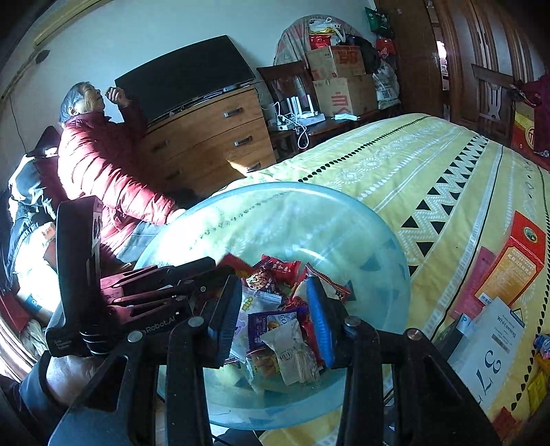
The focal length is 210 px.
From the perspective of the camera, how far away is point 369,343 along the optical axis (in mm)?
62

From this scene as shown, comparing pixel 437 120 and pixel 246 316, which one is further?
pixel 437 120

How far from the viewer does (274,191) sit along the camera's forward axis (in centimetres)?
34.6

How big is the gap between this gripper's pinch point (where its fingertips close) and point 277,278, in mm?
189

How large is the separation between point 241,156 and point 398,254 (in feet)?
3.554

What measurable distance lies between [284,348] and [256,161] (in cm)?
112.2

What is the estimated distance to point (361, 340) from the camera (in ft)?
0.210

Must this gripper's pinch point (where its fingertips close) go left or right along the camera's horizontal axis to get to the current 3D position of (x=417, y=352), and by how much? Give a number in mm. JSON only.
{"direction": "right", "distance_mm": 50}

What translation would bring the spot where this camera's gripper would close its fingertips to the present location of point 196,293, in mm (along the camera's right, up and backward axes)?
(-59, -12, -16)

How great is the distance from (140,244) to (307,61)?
1.700 meters

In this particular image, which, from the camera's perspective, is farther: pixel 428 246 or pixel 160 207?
pixel 160 207

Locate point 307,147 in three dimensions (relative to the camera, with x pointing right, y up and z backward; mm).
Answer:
(211, 513, -1252)

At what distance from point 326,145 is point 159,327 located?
29.21 inches

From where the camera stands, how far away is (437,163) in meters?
0.488

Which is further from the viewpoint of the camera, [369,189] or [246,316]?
[369,189]

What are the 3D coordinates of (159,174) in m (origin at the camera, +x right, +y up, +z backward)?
(-0.593, 0.281, -0.952)

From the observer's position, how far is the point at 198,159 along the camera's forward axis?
40.35 inches

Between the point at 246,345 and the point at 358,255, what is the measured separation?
233 mm

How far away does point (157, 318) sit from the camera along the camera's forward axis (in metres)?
0.101

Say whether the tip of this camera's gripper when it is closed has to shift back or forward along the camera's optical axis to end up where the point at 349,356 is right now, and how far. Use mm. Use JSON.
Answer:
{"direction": "back", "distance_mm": 67}

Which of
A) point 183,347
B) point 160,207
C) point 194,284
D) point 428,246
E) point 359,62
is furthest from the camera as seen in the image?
point 359,62

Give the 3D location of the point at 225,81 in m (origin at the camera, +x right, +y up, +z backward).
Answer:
(-0.291, 0.877, -1.016)

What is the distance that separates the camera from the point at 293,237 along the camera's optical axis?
0.412 meters

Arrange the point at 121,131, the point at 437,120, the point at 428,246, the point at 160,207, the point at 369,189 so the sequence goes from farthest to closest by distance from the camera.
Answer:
the point at 437,120
the point at 121,131
the point at 160,207
the point at 369,189
the point at 428,246

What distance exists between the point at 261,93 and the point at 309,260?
1403 mm

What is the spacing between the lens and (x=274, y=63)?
1256 mm

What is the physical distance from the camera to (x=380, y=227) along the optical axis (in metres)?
0.231
